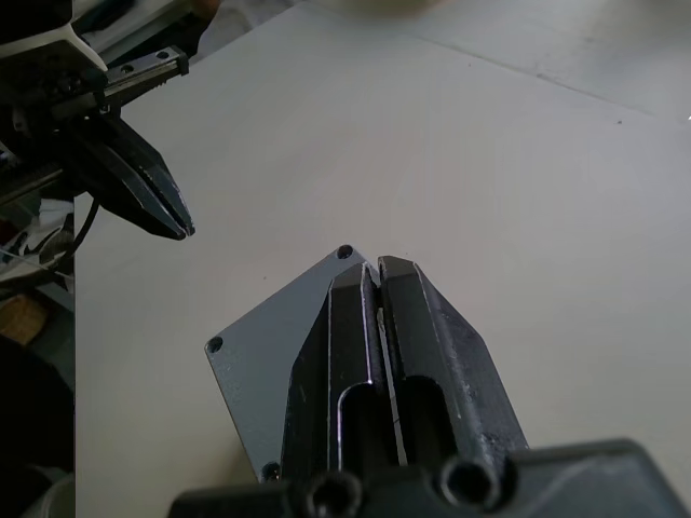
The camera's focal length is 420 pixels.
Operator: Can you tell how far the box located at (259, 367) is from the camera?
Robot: I'd say 0.16 metres.
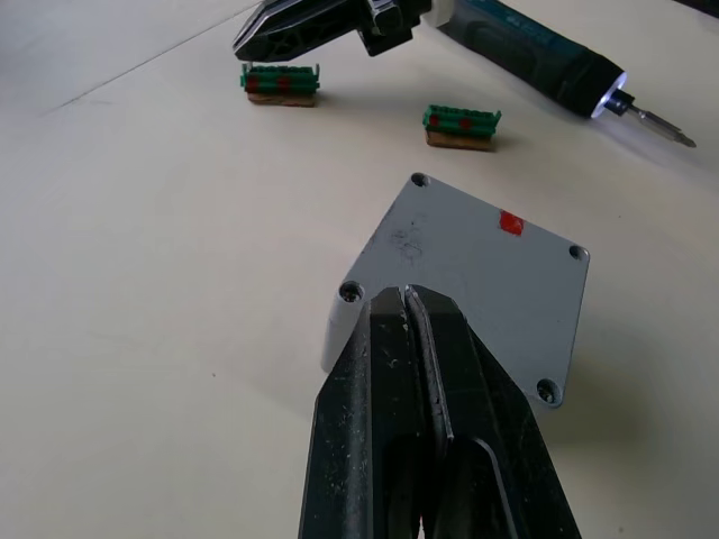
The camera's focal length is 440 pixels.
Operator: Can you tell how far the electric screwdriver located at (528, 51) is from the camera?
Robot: I'd say 0.32 metres.
